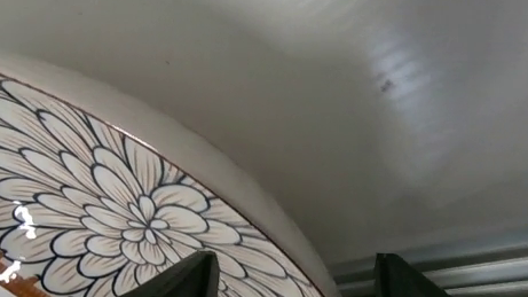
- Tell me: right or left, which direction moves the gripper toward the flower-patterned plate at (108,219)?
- left
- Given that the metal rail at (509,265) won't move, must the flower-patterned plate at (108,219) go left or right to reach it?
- right
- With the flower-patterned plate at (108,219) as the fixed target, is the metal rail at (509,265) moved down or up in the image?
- up
